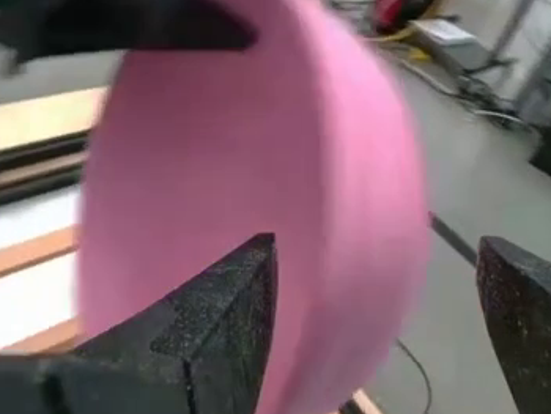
Q1. My fingers vs the pink bowl at 247,183: how far apart, left to right?
[1] 4.7 cm right [2] 4.7 cm left
A1. [2] 4.7 cm left

Q2. Is the pink bowl at 247,183 still farther away than 4 cm along the line the tool tip is pointing?
[1] Yes [2] No
A2. [1] Yes

